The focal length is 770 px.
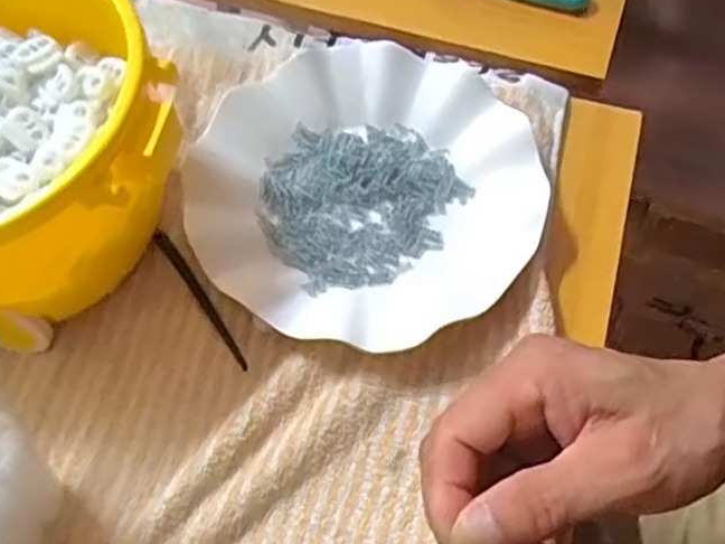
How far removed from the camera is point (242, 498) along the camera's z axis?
33.6 cm

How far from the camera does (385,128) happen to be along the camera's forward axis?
17.41 inches

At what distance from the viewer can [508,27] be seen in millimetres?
497

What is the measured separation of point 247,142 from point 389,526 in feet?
0.713

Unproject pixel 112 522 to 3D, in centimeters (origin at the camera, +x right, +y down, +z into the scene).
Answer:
(-11.2, 11.2, 34.0)

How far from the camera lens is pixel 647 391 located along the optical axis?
0.260 m

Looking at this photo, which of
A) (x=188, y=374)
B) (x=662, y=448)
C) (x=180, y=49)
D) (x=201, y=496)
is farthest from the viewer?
(x=180, y=49)

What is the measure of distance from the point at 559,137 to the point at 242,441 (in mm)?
247

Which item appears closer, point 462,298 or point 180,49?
point 462,298

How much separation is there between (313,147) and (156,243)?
101 mm

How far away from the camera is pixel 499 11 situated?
0.505 metres

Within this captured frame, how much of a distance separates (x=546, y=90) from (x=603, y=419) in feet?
0.850

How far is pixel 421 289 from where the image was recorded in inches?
15.25

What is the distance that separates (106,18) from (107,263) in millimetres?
114

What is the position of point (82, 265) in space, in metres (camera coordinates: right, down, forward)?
(-0.124, -0.002, 0.348)

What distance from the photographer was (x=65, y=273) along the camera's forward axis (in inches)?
13.58

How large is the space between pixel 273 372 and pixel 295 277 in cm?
5.2

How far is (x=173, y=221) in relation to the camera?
398 millimetres

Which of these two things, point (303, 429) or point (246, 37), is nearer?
point (303, 429)

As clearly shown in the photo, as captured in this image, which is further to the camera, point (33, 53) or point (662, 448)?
point (33, 53)

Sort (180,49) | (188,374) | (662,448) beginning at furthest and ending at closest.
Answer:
(180,49), (188,374), (662,448)

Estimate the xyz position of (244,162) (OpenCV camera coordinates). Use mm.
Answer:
(-63, -58, 422)

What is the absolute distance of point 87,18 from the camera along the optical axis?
1.238 ft
